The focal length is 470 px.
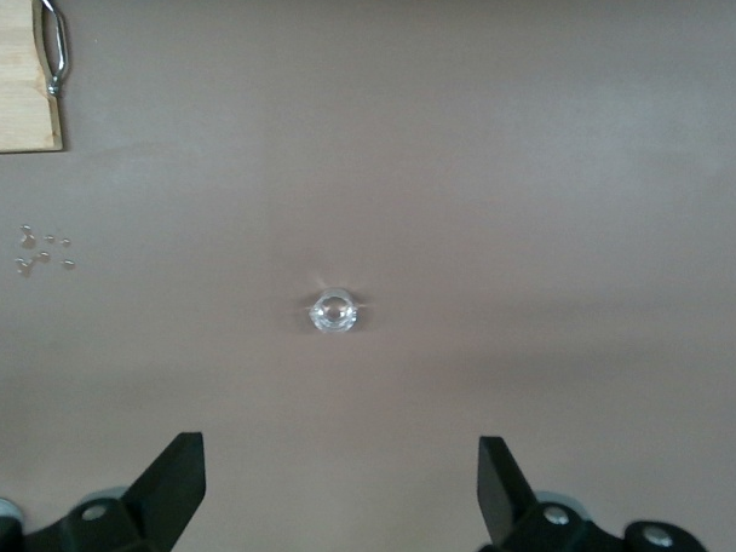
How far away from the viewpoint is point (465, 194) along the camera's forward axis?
0.583m

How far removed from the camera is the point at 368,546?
0.654m

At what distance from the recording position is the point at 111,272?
582 millimetres

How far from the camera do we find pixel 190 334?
59.7cm

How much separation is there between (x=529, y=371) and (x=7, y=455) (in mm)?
693

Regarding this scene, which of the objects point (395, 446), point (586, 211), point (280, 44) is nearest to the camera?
point (280, 44)

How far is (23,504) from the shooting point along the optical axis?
62.4 cm

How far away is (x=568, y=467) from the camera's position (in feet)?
2.121

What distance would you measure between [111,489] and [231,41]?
594 millimetres

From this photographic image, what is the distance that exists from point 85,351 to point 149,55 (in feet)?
1.220

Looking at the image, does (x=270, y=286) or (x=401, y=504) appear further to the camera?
(x=401, y=504)

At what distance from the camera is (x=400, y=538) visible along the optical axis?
0.653 m

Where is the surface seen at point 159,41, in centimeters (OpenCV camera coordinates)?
(-24.2, -27.2, 54.3)

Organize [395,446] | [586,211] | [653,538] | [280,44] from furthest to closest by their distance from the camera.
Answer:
1. [395,446]
2. [586,211]
3. [280,44]
4. [653,538]

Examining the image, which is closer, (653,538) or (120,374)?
(653,538)

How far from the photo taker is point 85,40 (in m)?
0.540

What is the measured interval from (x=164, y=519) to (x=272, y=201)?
48.3cm

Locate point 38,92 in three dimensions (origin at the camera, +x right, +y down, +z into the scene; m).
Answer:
(-0.372, -0.207, 0.530)

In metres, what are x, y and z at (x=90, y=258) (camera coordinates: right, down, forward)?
(-0.342, -0.022, 0.578)

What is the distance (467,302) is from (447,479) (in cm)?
25.1

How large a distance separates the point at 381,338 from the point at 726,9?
1.928 ft

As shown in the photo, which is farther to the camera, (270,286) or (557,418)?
(557,418)

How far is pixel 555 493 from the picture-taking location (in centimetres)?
65.2
